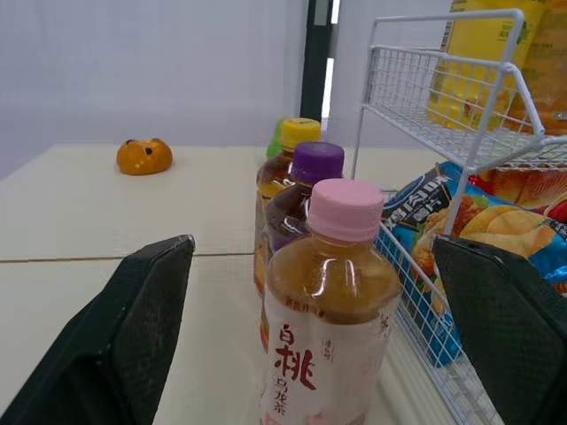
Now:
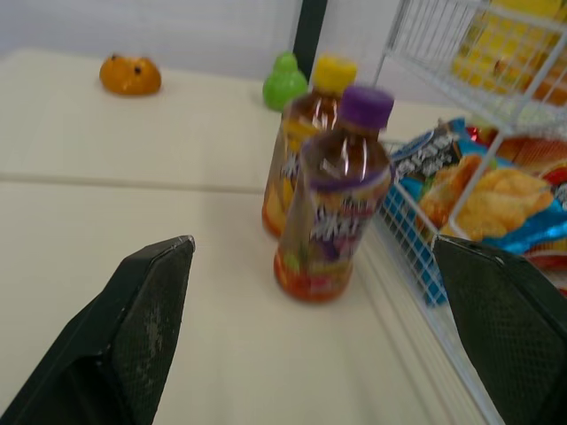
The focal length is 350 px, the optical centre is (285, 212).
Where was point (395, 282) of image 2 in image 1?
[399, 339]
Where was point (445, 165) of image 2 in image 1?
[435, 208]
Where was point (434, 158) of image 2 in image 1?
[424, 203]
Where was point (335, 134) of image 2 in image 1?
[292, 190]
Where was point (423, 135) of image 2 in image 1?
[415, 181]
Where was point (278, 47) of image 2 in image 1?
[286, 114]
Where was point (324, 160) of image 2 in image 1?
[287, 218]
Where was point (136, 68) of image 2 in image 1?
[148, 149]
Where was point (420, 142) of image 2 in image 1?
[411, 188]
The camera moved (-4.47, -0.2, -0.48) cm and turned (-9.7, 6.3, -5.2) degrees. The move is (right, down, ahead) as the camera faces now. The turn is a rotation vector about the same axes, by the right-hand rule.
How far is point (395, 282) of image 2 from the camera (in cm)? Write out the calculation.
In image 1: (399, 339)
Lens distortion: small
Corrected for the turn = (399, 339) rotated by (9.7, -6.3, 5.2) degrees = (345, 280)
Disparity in x = 345 − 395 = -50 px
Pixels from centre = 345 − 285 = 60 px
Depth = (focal length × move right − pixels from centre × move ahead) / disparity = (350 × (-4.47) − 60 × (-0.48)) / (-50) = (-1564.5 − (-28.8)) / (-50) = -1535.7 / (-50) = 30.7 cm
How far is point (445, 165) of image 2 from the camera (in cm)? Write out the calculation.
In image 1: (435, 208)
Lens distortion: small
Corrected for the turn = (435, 208) rotated by (9.7, -6.3, 5.2) degrees = (395, 161)
Disparity in x = 395 − 445 = -50 px
Pixels from centre = 395 − 285 = 110 px
Depth = (focal length × move right − pixels from centre × move ahead) / disparity = (350 × (-4.47) − 110 × (-0.48)) / (-50) = (-1564.5 − (-52.8)) / (-50) = -1511.7 / (-50) = 30.2 cm
